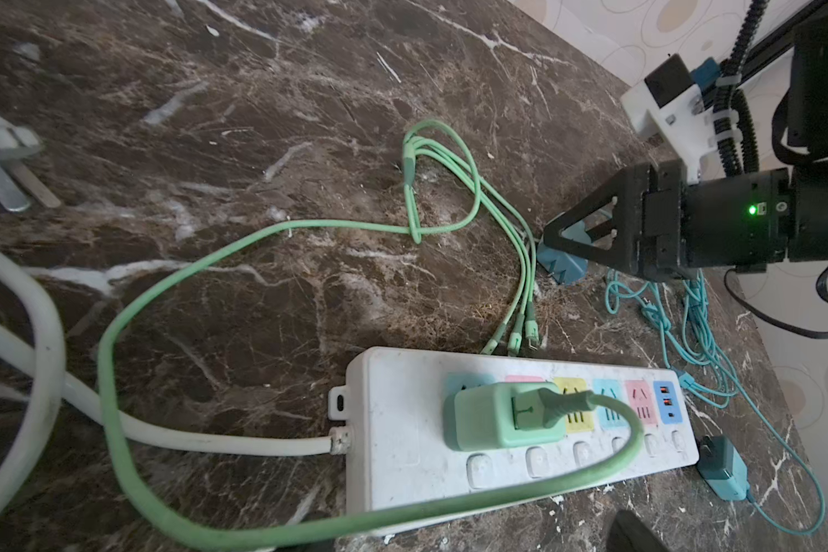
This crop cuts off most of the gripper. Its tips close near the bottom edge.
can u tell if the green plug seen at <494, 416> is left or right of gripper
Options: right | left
right
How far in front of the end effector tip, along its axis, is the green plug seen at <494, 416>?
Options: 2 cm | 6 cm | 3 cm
6 cm
